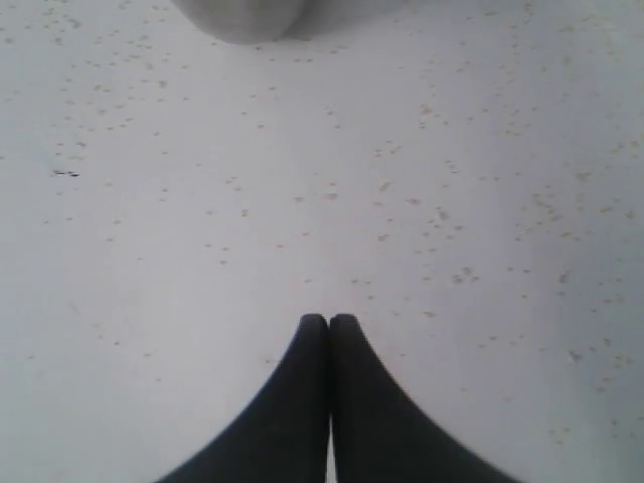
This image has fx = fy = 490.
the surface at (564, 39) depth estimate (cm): 24.9
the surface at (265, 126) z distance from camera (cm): 25.4
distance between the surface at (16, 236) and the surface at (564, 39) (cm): 29.2
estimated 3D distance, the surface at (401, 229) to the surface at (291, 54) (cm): 10.7
